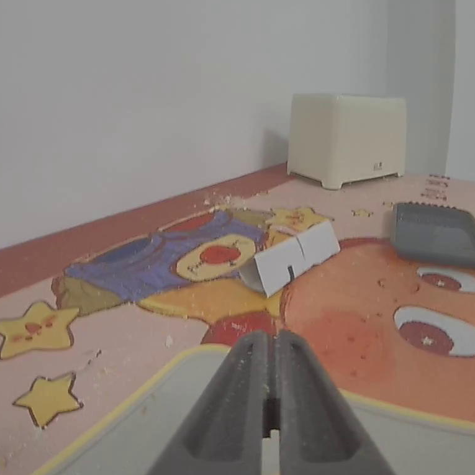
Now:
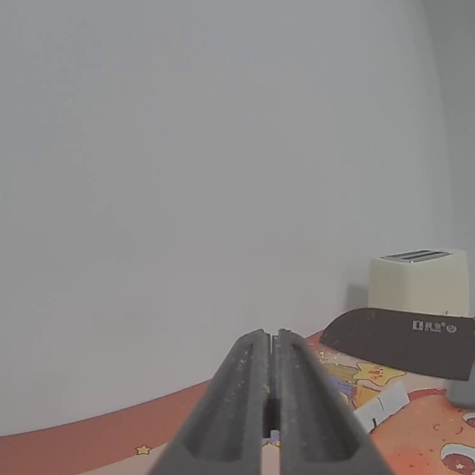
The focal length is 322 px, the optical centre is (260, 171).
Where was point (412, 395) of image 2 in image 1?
[344, 243]
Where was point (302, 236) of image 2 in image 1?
[208, 55]
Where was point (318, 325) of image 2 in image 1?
[227, 171]
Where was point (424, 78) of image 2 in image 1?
out of view
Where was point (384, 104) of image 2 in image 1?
out of view
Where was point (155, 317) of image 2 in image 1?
out of view
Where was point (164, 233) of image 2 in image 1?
[3, 8]
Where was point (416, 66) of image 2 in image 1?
out of view
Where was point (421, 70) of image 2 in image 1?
out of view
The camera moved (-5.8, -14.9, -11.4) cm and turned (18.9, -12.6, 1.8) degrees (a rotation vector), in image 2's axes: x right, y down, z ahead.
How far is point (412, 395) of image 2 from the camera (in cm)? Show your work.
Match in image 1: (344, 243)
Lens distortion: too large to triangulate
Estimated depth ≈ 38.4 cm
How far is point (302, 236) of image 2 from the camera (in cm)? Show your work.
Match in image 1: (208, 55)
Lens distortion: too large to triangulate
Estimated depth ≈ 65.6 cm
